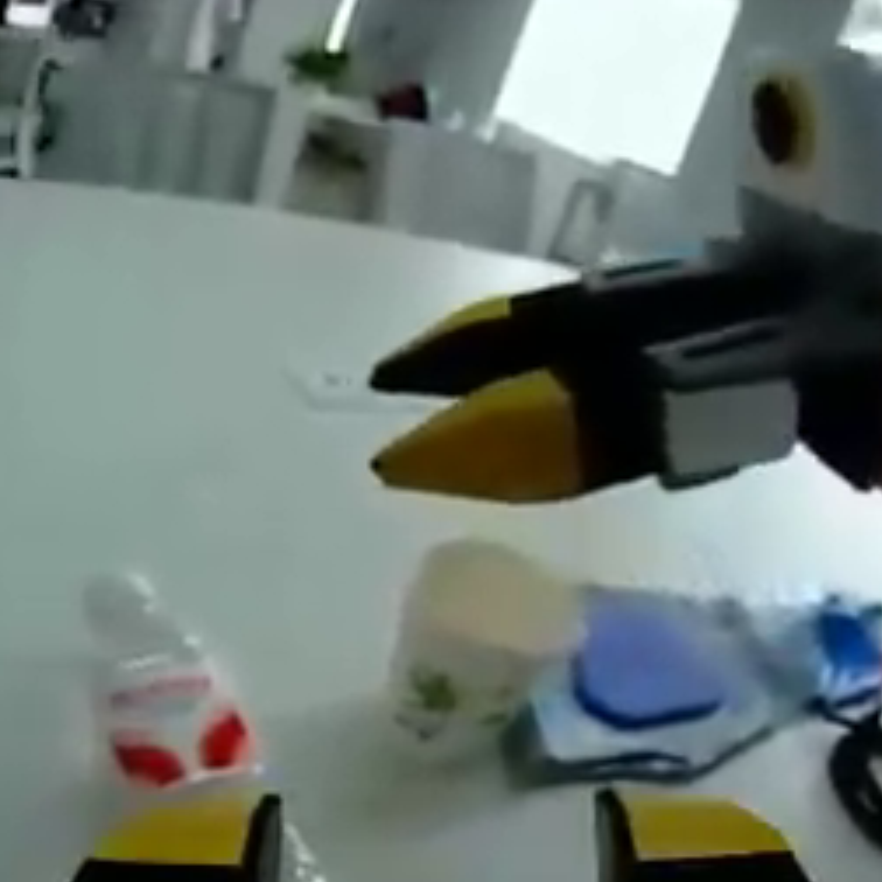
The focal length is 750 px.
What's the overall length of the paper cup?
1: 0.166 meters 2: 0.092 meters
2
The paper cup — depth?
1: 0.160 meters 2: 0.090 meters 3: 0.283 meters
3
